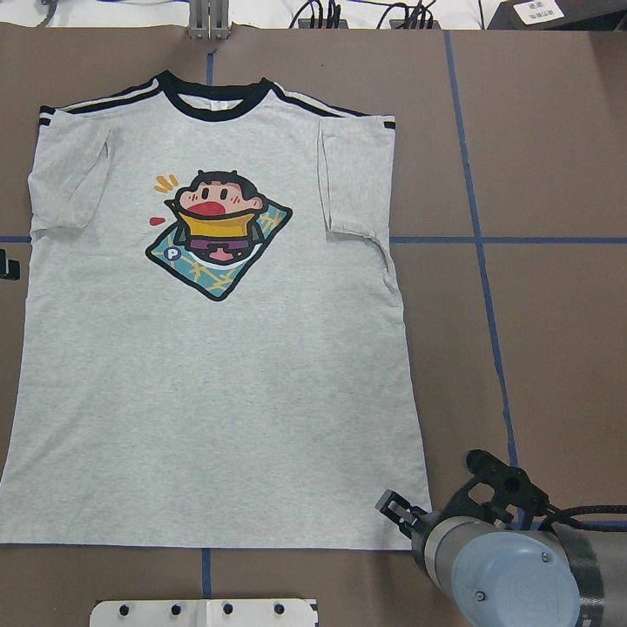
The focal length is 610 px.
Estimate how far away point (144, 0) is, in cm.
120.4
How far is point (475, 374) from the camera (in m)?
0.830
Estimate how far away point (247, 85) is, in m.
0.999
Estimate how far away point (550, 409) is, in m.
0.818
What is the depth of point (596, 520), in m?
0.765
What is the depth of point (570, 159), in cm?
95.8
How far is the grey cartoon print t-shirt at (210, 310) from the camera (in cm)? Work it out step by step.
Edge pixels: (19, 306), (402, 315)
True size ≈ 53.7 cm
Apparent size = √((402 − 19)² + (315 − 306)²) = 383 px
Distance = focal length × true size ÷ apparent size = 610 × 53.7 ÷ 383 = 85.5 cm
